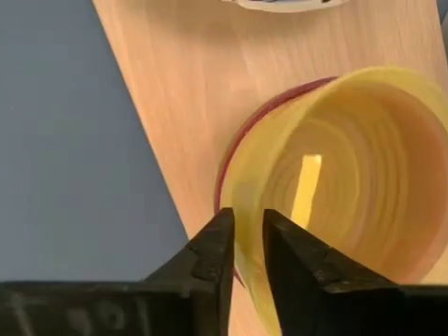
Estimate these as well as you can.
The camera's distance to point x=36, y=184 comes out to 22.2cm.
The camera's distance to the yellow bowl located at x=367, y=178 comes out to 15.9cm.
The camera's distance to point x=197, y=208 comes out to 19.4cm.
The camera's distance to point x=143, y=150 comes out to 22.7cm.
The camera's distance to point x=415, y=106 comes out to 12.9cm.
